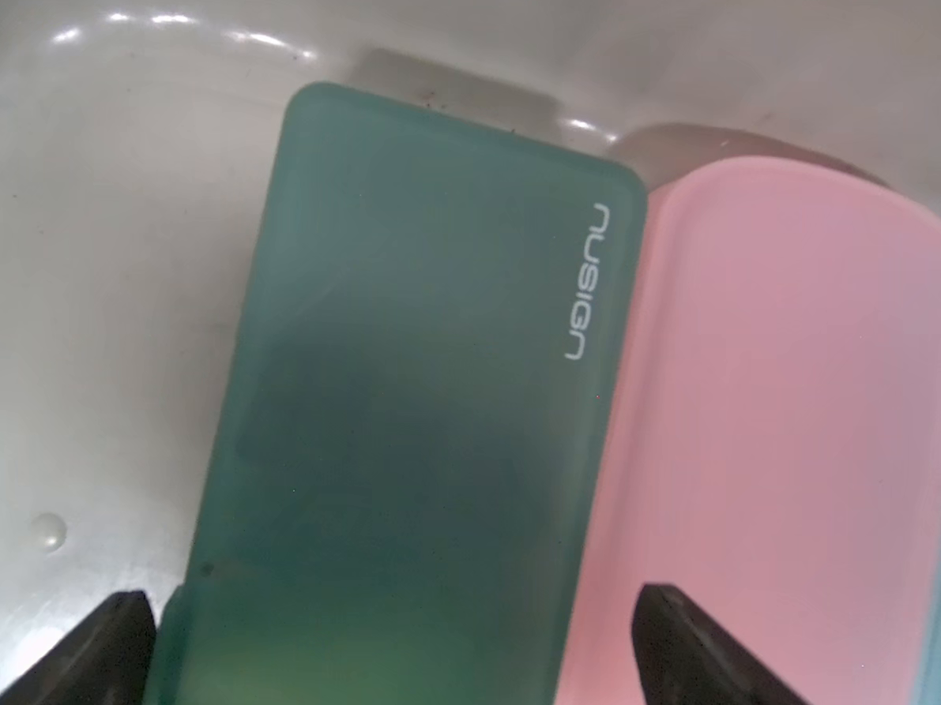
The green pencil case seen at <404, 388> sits ninety-three millimetres from the camera.
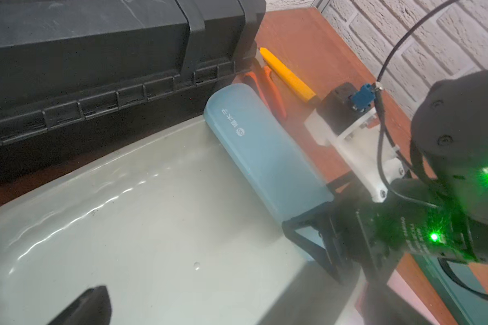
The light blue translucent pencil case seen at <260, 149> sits three hundred twenty-three millimetres from the camera.
